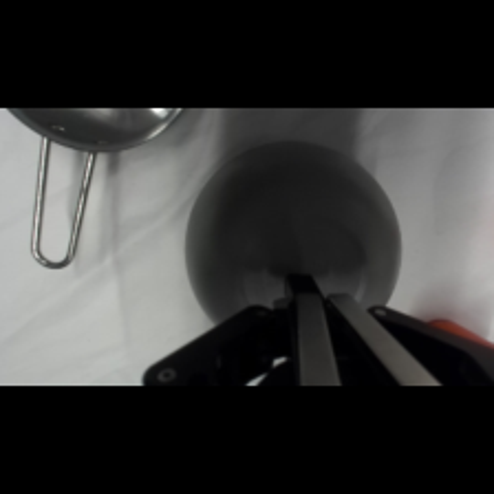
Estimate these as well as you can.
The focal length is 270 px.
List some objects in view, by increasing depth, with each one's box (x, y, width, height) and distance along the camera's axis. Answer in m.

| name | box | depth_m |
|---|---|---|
| dark gray bowl | [185, 143, 216, 179] | 0.164 |
| stainless steel pan | [9, 108, 172, 161] | 0.185 |
| orange object | [430, 320, 64, 28] | 0.245 |

